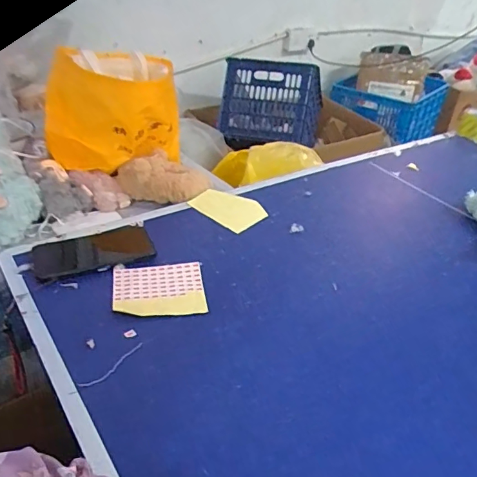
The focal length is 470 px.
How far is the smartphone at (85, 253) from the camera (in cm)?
66.3
